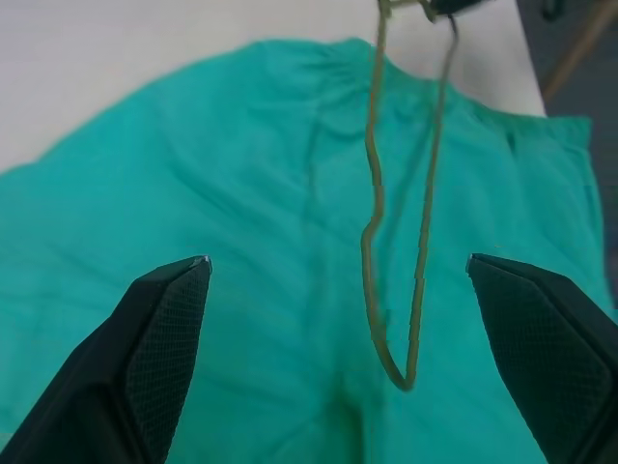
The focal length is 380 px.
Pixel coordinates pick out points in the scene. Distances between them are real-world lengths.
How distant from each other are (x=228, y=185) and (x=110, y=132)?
84 millimetres

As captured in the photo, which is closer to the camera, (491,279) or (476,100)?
(491,279)

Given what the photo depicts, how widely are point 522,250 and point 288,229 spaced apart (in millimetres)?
138

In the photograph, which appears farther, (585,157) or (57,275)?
(585,157)

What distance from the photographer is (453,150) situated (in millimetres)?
249

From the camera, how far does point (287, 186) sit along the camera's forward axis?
0.24 meters

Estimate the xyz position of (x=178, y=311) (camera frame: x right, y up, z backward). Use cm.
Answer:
(-2.8, -1.7, -8.0)

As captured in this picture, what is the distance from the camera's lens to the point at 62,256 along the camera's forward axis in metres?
0.19

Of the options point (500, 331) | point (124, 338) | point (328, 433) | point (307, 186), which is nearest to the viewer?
point (124, 338)

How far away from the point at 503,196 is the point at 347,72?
5.77 inches

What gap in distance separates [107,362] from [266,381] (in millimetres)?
126

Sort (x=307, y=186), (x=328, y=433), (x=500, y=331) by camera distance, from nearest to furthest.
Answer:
(x=500, y=331)
(x=328, y=433)
(x=307, y=186)

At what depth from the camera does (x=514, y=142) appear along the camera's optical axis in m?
0.27

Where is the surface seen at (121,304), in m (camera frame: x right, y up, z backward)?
(-0.036, -0.013, -0.072)

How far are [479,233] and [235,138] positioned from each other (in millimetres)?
164

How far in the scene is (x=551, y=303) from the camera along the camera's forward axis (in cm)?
7.1

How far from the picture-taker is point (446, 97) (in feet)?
0.94

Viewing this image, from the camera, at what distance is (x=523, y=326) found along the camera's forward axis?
0.259 feet

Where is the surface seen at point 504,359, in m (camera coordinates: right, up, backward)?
(0.044, -0.028, -0.085)

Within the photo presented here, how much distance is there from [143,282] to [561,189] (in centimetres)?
26.5

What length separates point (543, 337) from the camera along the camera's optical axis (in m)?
0.07

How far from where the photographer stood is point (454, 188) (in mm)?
234

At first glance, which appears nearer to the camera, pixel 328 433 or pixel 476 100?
pixel 328 433
